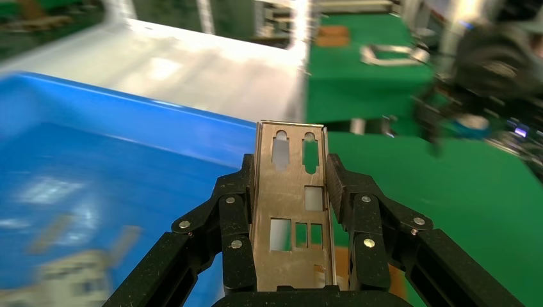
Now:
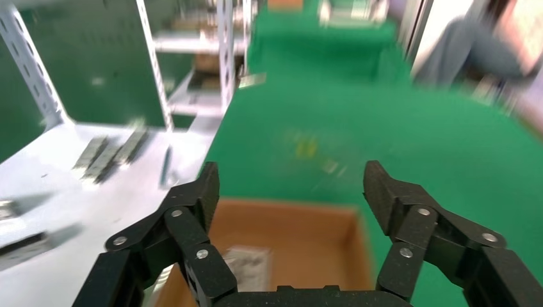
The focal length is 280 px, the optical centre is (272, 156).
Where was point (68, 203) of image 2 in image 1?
hidden
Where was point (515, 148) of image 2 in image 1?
out of view
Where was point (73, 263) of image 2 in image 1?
hidden
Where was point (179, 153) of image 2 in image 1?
hidden
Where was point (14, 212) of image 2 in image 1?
hidden
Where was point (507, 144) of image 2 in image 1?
out of view
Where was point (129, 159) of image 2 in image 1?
hidden
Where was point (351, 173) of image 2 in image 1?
hidden
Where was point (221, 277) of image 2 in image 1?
on the gripper
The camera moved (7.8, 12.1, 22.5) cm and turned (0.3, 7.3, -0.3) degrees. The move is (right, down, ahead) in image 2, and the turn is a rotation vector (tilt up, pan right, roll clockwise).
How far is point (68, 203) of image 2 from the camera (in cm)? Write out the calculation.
In image 1: hidden, so can't triangulate
Depth ≈ 53.6 cm
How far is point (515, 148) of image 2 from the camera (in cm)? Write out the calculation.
In image 1: out of view, so can't triangulate
Depth ≈ 50.9 cm
